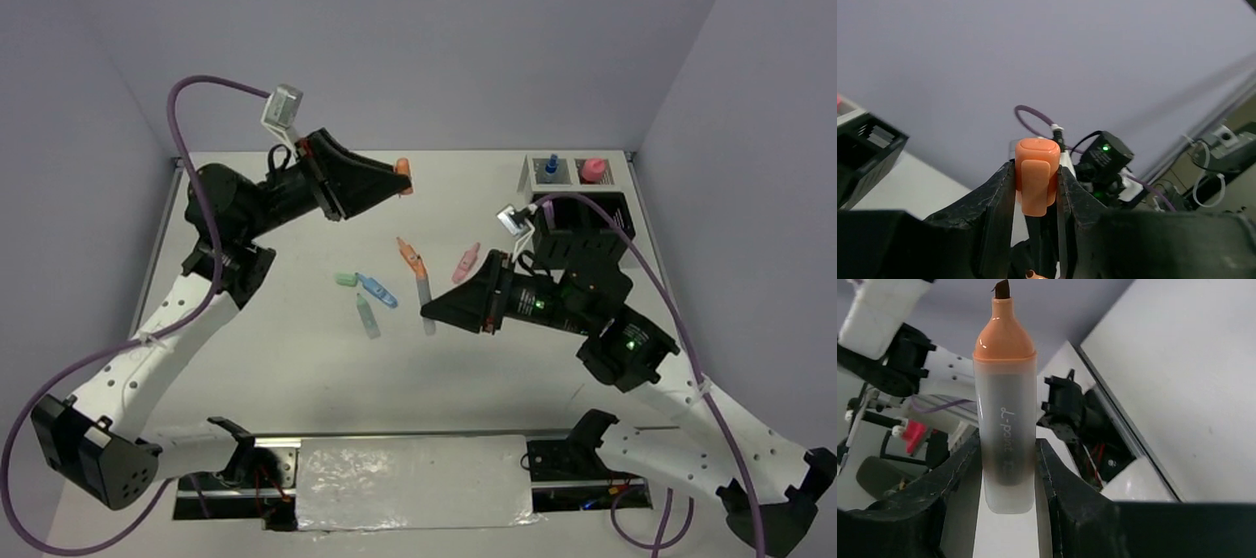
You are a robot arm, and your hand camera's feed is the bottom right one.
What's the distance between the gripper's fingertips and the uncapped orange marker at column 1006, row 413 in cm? Around 2.5cm.
